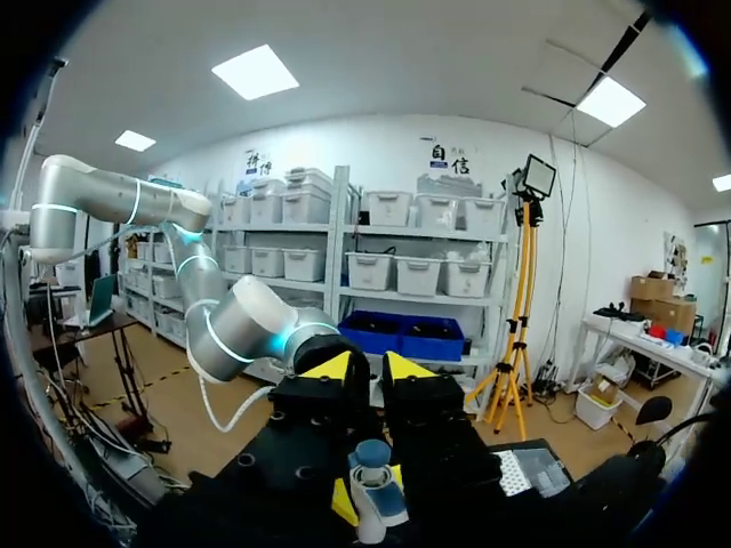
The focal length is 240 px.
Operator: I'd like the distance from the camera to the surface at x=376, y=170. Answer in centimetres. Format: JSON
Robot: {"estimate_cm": 208.7}
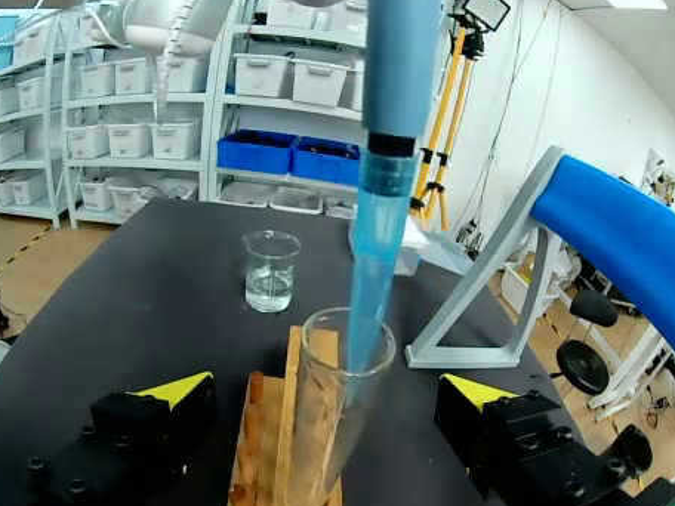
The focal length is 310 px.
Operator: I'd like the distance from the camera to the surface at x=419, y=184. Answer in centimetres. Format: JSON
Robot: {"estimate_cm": 167.7}
